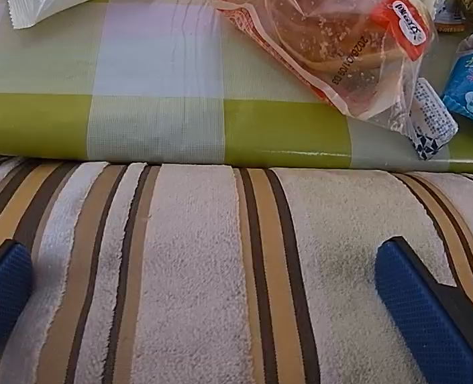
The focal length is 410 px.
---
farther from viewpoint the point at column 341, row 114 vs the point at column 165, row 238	the point at column 341, row 114
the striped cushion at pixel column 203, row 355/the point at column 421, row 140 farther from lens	the point at column 421, row 140
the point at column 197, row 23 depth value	18.8 cm
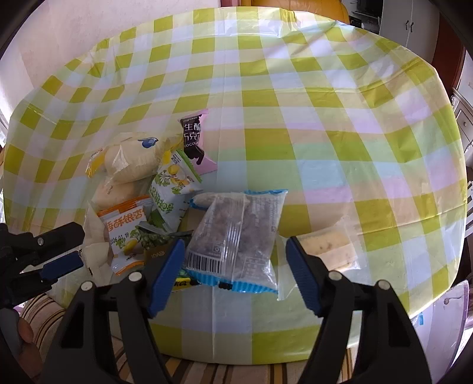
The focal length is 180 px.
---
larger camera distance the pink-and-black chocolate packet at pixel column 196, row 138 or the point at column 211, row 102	the point at column 211, row 102
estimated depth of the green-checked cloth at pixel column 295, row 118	23.3 cm
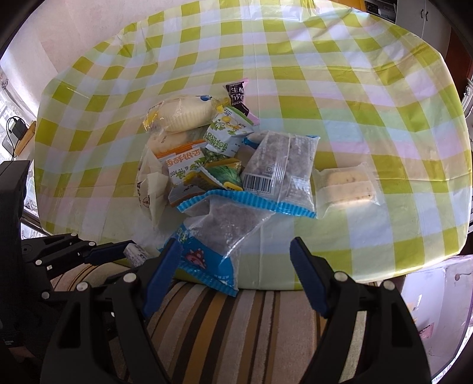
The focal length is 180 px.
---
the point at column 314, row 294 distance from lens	7.2 cm
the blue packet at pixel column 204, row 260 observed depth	12.7 cm
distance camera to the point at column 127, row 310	5.0 cm
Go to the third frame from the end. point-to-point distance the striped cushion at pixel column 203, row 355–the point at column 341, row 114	13.0 cm
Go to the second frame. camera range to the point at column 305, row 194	17.1 cm
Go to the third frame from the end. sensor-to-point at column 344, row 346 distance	9.5 cm
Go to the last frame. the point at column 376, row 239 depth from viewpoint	13.8 cm
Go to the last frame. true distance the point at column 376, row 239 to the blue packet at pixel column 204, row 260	16.4 cm
